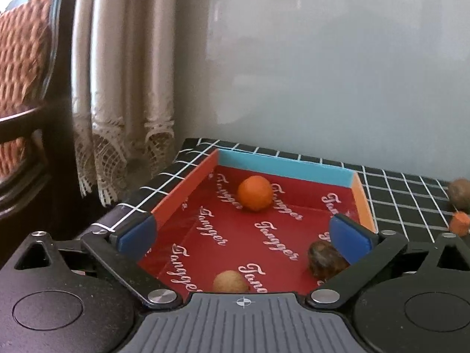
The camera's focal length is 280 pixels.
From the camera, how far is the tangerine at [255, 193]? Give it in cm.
29.6

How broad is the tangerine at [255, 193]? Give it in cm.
4.0

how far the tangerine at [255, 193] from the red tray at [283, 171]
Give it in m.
0.045

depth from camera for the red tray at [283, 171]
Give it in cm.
31.8

